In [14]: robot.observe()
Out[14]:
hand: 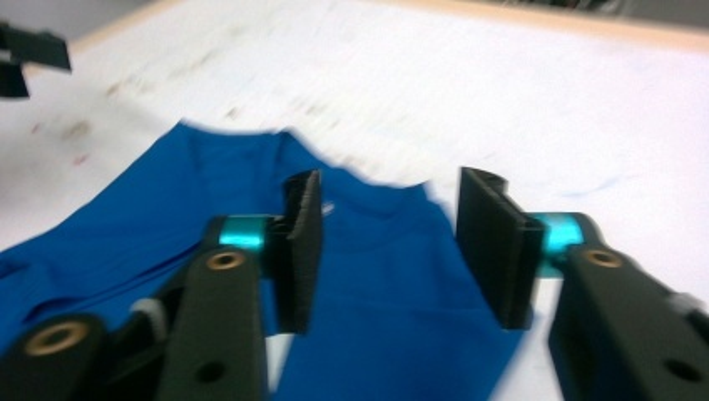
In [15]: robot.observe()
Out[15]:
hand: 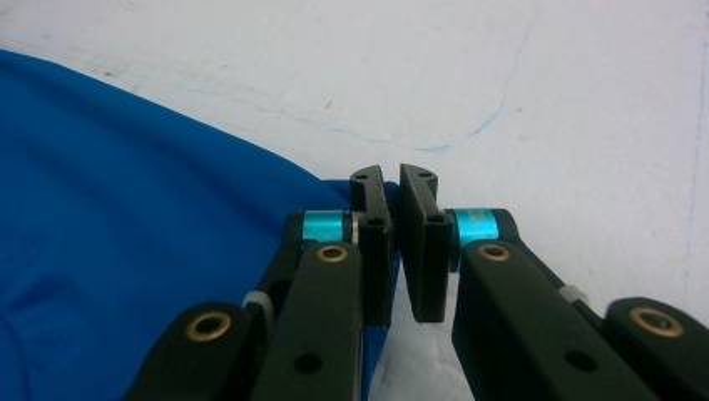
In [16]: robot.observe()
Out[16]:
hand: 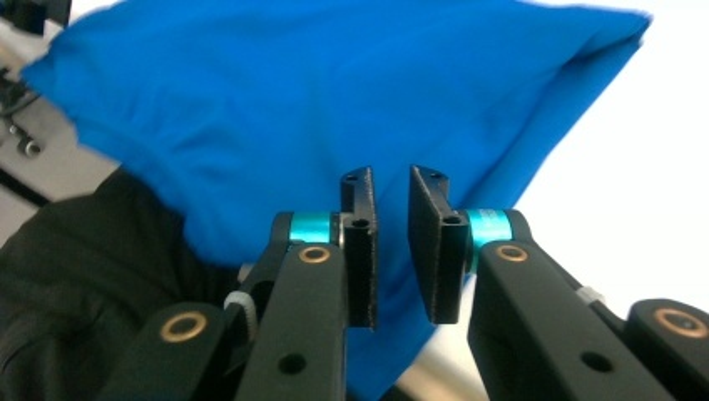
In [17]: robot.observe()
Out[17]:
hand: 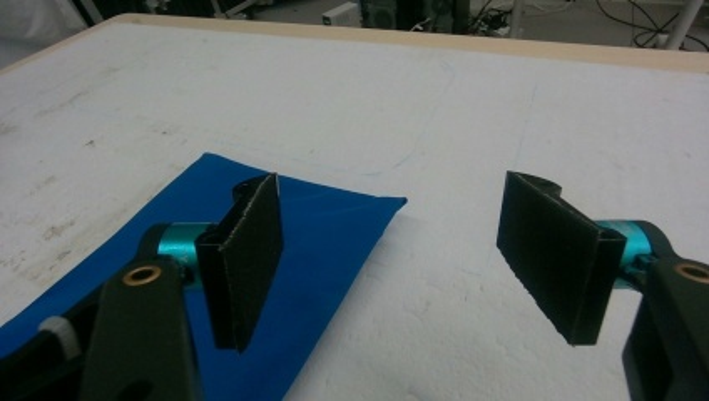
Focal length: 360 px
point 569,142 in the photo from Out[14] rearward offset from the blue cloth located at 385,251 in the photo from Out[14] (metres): 0.049
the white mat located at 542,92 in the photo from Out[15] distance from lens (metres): 0.159
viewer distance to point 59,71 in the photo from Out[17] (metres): 0.490
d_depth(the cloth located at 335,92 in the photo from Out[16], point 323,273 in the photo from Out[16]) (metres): 0.130
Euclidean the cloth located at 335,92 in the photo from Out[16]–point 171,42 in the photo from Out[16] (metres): 0.122
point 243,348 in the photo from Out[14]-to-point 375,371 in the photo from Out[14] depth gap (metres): 0.114
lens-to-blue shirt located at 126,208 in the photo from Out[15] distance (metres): 0.158
